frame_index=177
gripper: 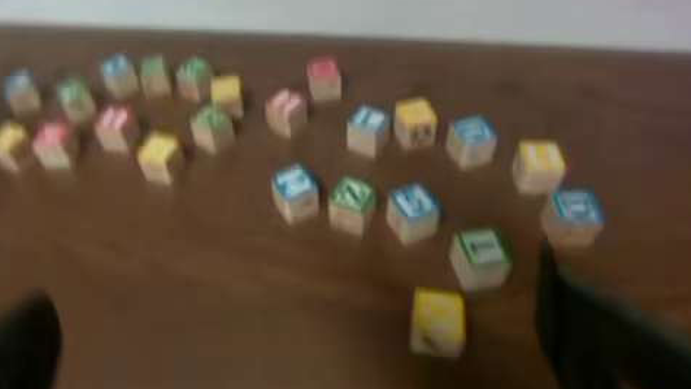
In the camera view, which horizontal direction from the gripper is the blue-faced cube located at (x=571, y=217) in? right
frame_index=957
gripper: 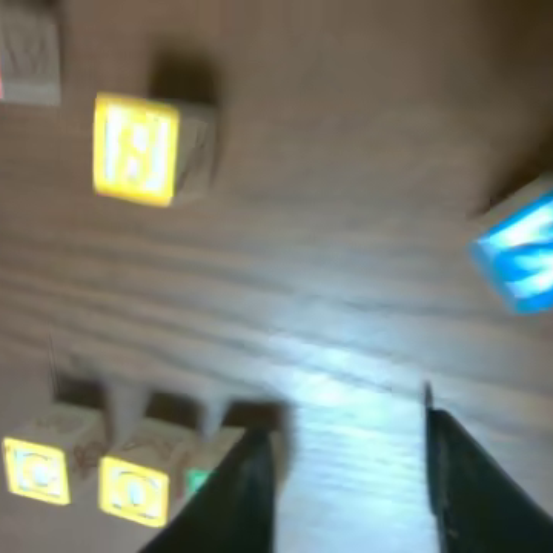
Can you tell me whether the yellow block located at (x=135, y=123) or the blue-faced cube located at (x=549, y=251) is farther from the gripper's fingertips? the yellow block
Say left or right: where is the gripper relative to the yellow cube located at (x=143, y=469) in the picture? right
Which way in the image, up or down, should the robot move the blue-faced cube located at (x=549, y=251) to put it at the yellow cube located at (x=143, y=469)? down
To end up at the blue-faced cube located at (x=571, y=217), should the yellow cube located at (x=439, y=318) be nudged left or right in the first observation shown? right
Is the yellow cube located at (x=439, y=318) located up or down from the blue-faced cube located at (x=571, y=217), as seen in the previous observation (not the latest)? down
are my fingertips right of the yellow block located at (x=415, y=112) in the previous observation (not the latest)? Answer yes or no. no
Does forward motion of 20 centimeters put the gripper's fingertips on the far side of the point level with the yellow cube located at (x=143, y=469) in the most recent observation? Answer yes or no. yes
